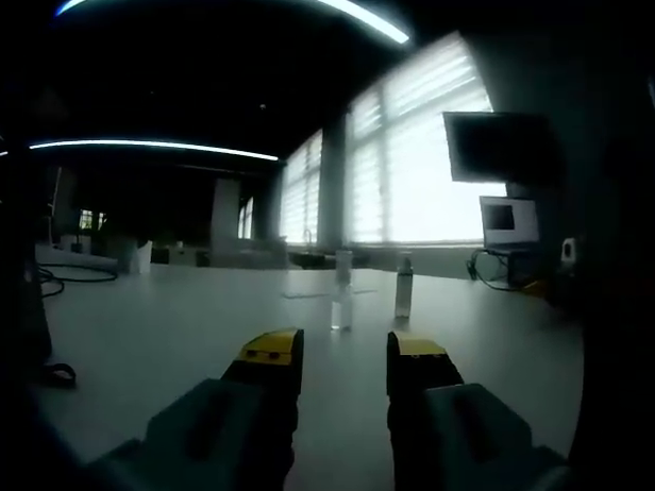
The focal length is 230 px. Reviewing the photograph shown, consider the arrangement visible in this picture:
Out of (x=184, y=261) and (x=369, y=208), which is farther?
(x=184, y=261)

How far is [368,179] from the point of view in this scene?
221.1 centimetres

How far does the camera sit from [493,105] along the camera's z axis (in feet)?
3.13

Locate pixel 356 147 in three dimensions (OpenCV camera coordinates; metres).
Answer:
(0.329, -1.124, 2.401)

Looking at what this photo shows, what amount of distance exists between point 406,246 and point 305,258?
107.7cm

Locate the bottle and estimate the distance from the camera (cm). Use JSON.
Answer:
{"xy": [404, 286], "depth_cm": 38.5}

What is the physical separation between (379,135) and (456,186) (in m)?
1.08

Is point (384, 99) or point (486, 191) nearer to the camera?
point (486, 191)

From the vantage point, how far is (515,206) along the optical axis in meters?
0.78

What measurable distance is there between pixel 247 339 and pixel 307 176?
11.372 ft

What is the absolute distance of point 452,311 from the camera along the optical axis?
407mm

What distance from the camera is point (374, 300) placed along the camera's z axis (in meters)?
0.57

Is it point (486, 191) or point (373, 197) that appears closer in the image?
point (486, 191)

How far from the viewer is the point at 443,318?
1.216ft

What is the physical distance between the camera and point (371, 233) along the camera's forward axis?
7.070 feet

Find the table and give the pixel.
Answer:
[149,340]

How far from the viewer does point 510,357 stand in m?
0.17

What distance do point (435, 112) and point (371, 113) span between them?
0.91 meters

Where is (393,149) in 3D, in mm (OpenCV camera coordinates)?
(612, -889, 1895)
